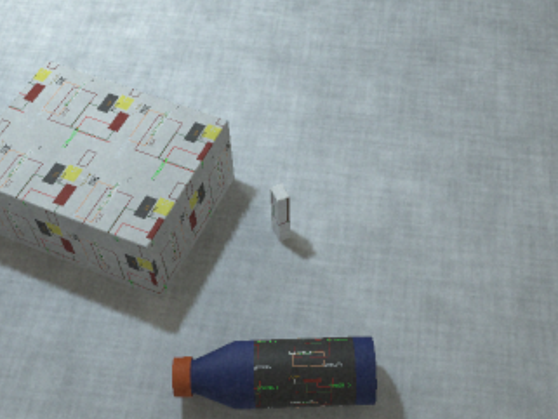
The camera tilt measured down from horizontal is 54°.
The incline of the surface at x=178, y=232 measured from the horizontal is 90°.
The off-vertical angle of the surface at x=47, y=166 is 90°.
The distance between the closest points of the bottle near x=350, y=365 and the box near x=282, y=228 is 10.9 centimeters.
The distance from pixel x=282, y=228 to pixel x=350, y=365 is 15.4 centimeters.
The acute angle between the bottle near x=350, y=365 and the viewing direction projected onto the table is 90°.
